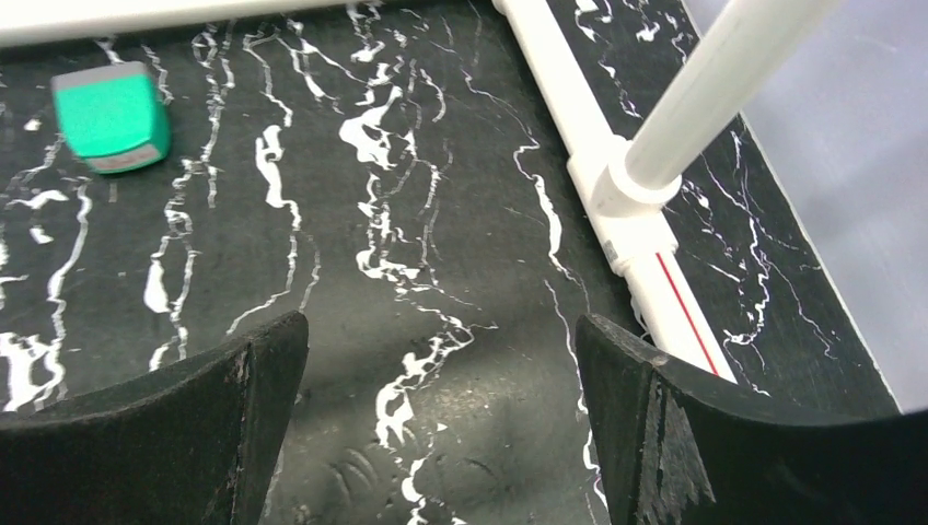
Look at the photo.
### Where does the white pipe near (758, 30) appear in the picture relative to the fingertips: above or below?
above

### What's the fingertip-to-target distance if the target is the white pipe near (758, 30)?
13.0 centimetres

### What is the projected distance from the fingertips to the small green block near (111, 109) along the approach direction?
12.8 centimetres

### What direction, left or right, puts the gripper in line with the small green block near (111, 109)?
left

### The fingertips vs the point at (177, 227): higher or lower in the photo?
lower

